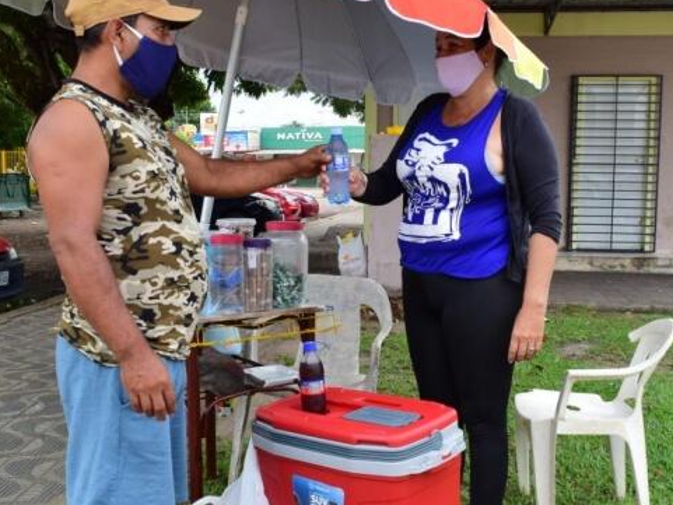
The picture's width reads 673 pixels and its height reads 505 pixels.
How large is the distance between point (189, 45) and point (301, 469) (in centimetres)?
230

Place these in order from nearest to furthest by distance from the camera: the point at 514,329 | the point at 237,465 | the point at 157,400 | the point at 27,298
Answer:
the point at 157,400 → the point at 514,329 → the point at 237,465 → the point at 27,298

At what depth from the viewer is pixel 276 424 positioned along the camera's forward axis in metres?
2.44

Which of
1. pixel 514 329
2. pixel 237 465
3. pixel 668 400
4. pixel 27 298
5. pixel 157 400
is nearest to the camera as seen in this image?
pixel 157 400

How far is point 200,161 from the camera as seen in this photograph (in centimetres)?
265

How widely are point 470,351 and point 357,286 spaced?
134cm

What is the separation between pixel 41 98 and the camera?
12.3 m

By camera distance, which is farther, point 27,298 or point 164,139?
point 27,298

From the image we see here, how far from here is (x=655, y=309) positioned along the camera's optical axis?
8.21m

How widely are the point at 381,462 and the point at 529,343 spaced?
706mm

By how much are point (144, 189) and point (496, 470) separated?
1568mm

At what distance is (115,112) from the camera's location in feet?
6.84

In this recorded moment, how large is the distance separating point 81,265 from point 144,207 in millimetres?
237

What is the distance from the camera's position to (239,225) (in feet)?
10.4

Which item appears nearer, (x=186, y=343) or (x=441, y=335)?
(x=186, y=343)

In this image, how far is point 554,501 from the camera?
3.22 meters

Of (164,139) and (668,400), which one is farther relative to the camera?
(668,400)

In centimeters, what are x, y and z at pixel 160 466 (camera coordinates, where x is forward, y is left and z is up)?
(220, 49, -59)

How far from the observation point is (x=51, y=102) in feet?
6.66

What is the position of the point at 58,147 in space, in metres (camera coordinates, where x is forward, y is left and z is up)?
(1.95, 0.68, 0.26)

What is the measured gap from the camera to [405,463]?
2.22 meters

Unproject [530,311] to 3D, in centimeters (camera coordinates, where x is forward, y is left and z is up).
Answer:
(263, -65, -20)

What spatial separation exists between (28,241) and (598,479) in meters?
13.9
